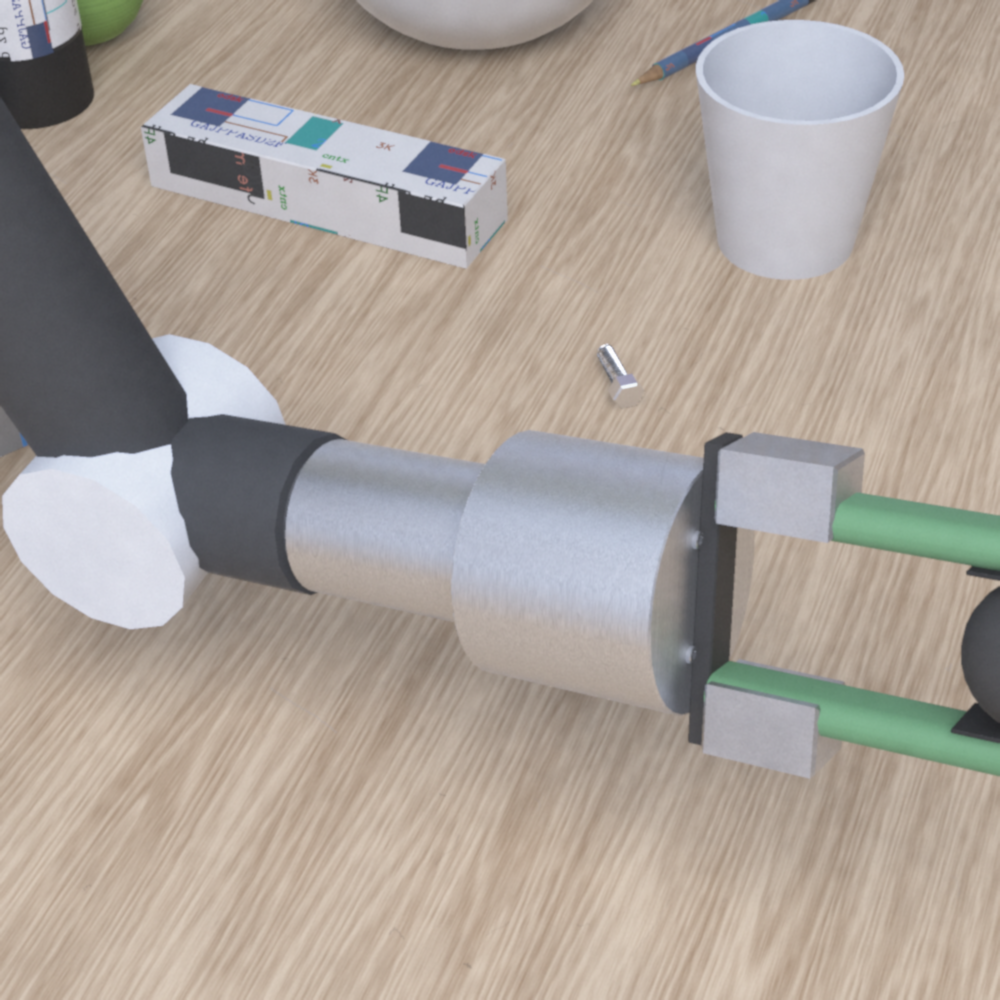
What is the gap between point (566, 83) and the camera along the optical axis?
3.316ft

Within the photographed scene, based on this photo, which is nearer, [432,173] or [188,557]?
[188,557]

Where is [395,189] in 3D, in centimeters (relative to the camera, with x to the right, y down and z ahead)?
(-4.8, -14.3, 87.7)

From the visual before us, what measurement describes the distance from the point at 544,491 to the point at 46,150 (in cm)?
53.6

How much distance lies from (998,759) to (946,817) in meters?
0.151

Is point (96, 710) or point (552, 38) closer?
point (96, 710)

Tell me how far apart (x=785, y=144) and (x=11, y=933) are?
44.9 cm

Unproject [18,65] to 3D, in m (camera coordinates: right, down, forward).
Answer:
(-0.244, -0.220, 0.968)

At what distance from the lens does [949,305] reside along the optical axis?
85.6 cm

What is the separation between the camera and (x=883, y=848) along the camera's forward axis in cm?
63.6

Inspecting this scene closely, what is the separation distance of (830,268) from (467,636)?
0.393 meters

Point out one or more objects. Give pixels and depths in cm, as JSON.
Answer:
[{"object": "cup", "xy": [792, 167], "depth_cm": 82.3}, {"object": "bolt", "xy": [619, 378], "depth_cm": 80.5}]

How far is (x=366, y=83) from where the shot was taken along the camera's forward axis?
1017 millimetres

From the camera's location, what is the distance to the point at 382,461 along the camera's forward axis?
0.580 metres

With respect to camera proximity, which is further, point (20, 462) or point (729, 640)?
point (20, 462)

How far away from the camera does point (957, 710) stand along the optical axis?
521 mm

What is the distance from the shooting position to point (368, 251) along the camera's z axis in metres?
0.902

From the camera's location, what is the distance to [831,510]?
50.7 cm
